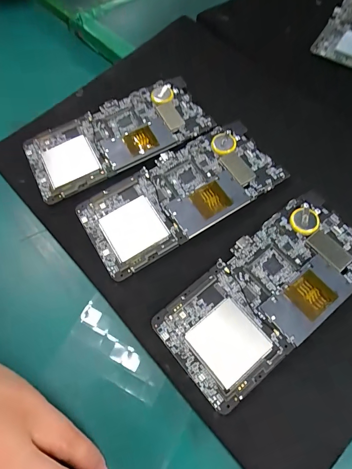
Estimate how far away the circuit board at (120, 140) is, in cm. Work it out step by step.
Endpoints: (33, 175), (192, 100)
Actual size: about 15.1 cm
Apparent size = sqrt((192 - 33)^2 + (175 - 100)^2) = 176 px
Focal length: about 310 px
Depth = focal length * actual size / apparent size = 310 * 15.1 / 176 = 26.6 cm
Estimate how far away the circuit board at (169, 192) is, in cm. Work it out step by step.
Endpoints: (94, 247), (256, 147)
Actual size: about 14.8 cm
Apparent size = sqrt((256 - 94)^2 + (247 - 147)^2) = 190 px
Depth = focal length * actual size / apparent size = 310 * 14.8 / 190 = 24.1 cm
